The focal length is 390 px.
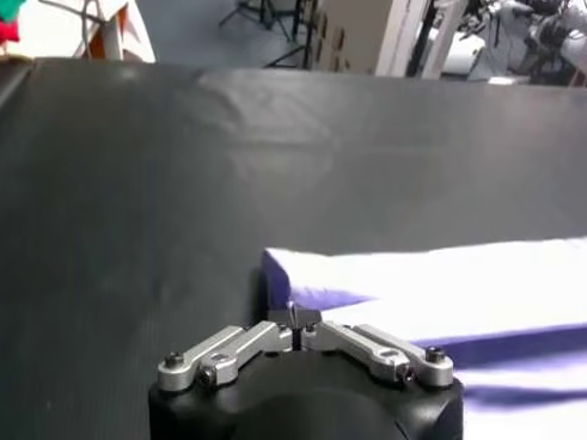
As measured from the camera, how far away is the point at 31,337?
0.728ft

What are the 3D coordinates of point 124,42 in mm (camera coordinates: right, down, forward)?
(-449, -472, 1024)

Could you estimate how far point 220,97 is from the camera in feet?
1.52

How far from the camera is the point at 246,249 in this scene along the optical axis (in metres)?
0.30

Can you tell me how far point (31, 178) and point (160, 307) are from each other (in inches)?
6.87

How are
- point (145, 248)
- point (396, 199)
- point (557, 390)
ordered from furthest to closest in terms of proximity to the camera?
point (396, 199)
point (145, 248)
point (557, 390)

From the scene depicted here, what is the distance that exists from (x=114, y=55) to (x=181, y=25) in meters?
2.26

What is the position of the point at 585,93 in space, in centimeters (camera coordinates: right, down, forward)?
(46.8, -20.2, 64.7)

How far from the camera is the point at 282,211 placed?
0.34m

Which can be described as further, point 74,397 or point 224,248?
point 224,248

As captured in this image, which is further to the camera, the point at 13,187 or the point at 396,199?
the point at 396,199

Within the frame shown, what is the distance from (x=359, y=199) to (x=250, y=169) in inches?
4.13

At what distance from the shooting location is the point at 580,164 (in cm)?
47.6

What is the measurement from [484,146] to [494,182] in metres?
0.07

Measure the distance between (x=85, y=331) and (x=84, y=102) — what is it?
11.19 inches

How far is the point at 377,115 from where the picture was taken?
0.49m

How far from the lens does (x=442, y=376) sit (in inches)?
5.98

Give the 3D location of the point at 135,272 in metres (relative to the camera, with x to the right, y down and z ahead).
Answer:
(-0.109, 0.036, 0.267)

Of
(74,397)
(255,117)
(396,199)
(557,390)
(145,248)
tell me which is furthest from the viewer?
(255,117)

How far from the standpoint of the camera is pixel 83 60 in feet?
1.58

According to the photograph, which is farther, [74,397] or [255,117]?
[255,117]

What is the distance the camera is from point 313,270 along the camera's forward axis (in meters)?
0.27

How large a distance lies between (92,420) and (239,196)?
0.651ft
